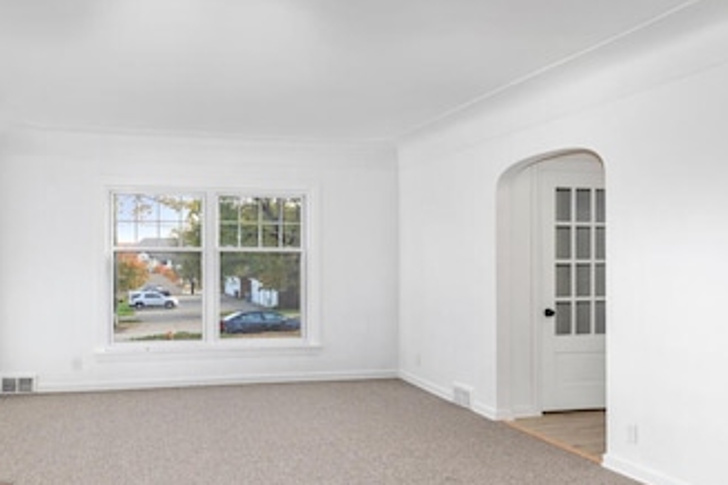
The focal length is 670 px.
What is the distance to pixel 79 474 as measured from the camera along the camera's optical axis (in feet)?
12.3

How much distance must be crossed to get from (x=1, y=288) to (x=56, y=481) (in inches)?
112

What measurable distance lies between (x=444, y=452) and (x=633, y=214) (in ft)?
6.30

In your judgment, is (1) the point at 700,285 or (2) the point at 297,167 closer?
(1) the point at 700,285

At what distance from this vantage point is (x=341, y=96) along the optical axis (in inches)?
200

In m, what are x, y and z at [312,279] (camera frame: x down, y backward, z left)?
(0.39, -6.96, 0.57)

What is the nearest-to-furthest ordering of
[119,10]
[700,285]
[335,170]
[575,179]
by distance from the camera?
[119,10], [700,285], [575,179], [335,170]

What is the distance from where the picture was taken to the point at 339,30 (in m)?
3.61

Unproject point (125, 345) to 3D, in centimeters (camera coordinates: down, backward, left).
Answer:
(102, -625, 235)

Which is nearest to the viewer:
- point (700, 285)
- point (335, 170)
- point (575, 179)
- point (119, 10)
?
point (119, 10)

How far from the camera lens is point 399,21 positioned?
3.54m

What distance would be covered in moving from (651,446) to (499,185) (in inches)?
87.3

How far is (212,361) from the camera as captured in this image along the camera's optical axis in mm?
6570

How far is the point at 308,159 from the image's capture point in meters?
6.95

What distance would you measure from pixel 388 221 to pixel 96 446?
12.9ft

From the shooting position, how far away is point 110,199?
6.23m

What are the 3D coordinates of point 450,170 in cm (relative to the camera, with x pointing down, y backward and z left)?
(-65, -626, -74)

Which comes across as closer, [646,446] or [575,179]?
[646,446]

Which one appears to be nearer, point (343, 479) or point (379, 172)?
point (343, 479)

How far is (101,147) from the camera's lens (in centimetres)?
615

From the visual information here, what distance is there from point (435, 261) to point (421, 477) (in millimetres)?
2768

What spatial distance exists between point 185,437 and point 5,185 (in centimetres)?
308

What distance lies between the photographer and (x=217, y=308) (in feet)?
21.8
